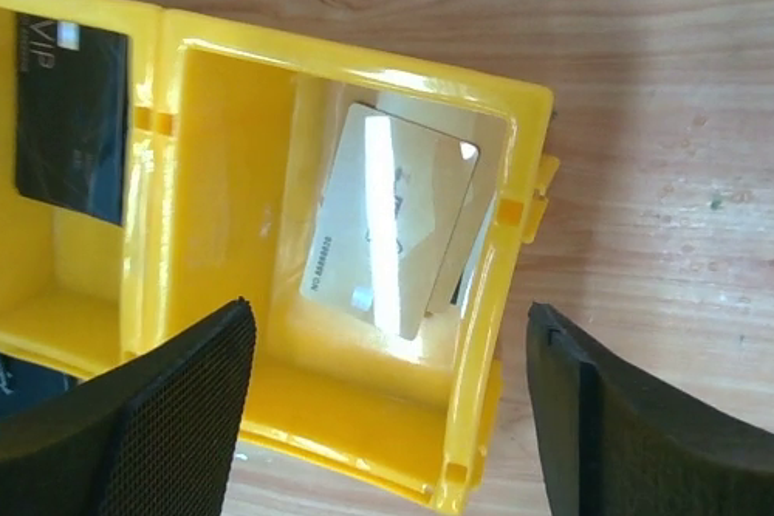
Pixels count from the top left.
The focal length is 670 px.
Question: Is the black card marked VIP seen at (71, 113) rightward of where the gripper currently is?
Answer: No.

